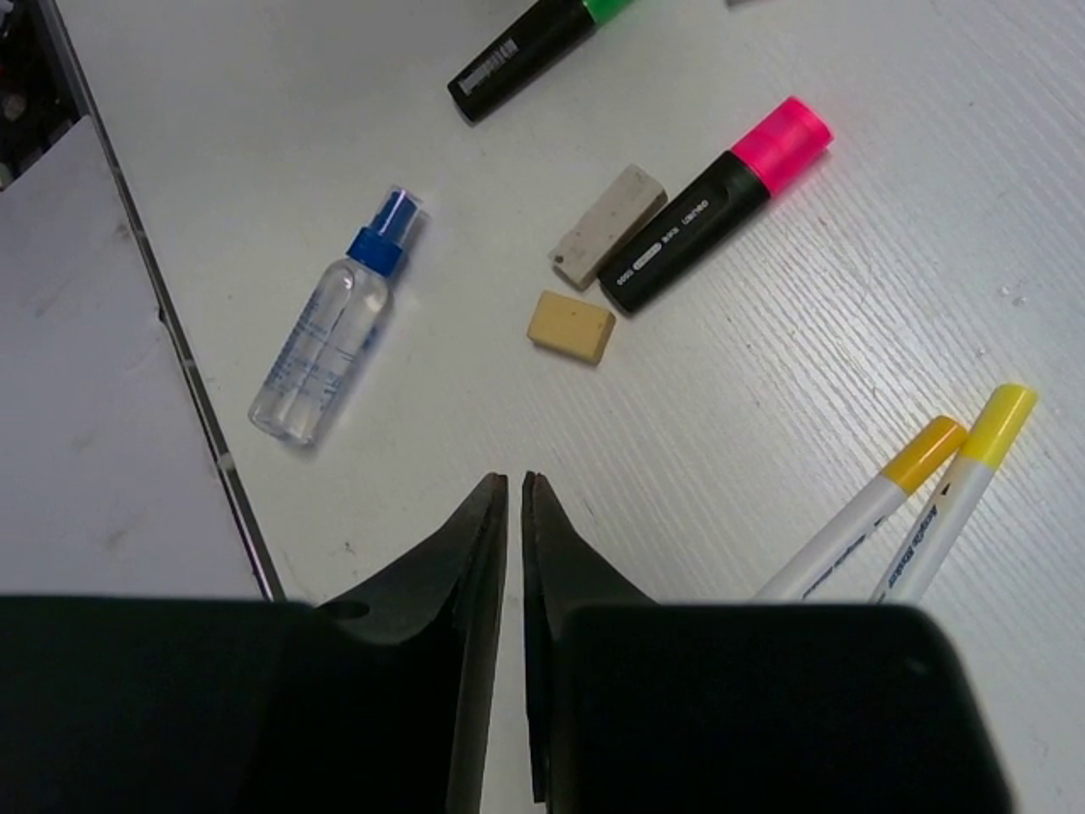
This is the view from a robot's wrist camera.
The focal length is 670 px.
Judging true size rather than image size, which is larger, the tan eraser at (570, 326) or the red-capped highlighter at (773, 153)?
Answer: red-capped highlighter
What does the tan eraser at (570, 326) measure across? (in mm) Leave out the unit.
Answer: 24
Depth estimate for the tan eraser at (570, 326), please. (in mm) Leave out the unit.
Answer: 281
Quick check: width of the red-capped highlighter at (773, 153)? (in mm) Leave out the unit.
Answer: 25
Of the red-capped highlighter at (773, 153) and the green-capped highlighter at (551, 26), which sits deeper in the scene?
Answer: green-capped highlighter
